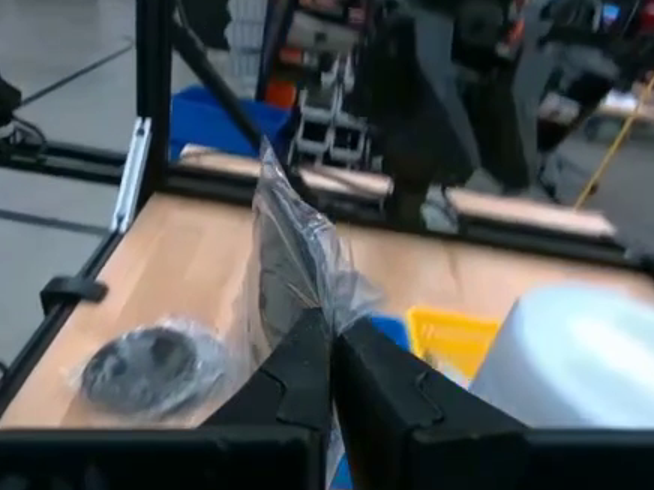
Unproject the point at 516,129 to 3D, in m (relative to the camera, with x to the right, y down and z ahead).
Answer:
(0.084, -0.052, 0.225)

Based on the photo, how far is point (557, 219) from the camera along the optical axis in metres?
0.831

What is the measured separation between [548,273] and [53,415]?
2.043 ft

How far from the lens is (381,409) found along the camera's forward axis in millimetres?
68

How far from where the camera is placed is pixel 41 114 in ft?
9.355

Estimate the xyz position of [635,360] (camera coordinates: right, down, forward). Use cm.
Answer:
(12.7, 4.8, 21.4)

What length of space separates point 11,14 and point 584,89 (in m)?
5.691

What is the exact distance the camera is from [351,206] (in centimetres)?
70.8

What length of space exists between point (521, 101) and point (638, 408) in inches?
5.36

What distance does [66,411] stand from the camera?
1.186 feet

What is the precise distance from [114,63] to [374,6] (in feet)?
14.135

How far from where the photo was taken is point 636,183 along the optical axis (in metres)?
3.684

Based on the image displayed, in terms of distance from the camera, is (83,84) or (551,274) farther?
(83,84)

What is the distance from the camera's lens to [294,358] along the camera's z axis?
0.078 m

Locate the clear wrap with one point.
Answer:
(291,265)

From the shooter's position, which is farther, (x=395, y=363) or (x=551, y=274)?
(x=551, y=274)

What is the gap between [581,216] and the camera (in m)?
0.860

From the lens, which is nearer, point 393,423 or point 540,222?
point 393,423
